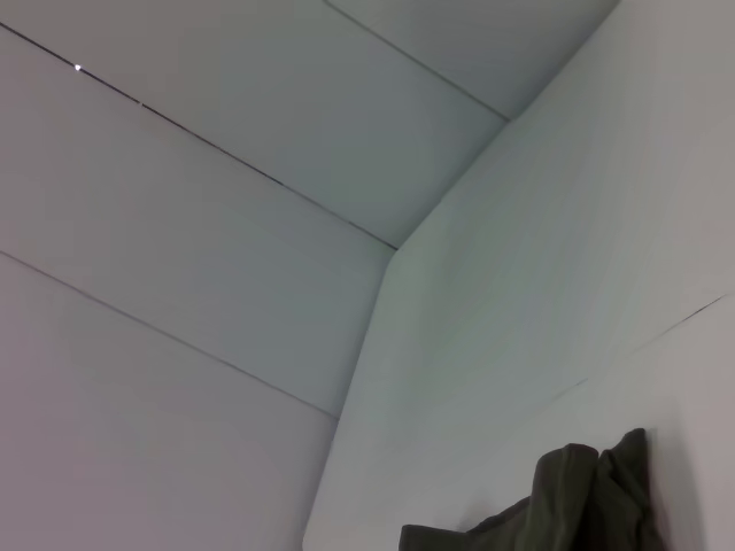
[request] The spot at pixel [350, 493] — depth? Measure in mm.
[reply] 889
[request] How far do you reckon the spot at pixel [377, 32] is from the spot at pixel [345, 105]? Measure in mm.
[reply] 139
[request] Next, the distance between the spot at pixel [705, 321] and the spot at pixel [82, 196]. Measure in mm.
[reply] 966
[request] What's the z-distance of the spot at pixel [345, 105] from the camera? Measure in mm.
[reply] 1135
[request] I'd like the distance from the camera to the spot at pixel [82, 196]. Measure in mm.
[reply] 1117
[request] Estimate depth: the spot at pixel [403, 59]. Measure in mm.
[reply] 1056
